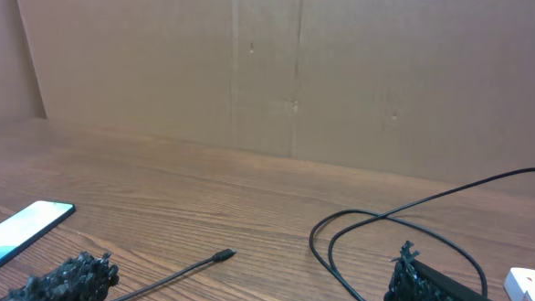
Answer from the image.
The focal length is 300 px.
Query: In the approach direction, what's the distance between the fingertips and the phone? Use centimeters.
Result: 23.0
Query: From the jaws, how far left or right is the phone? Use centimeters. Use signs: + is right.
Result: -32.8
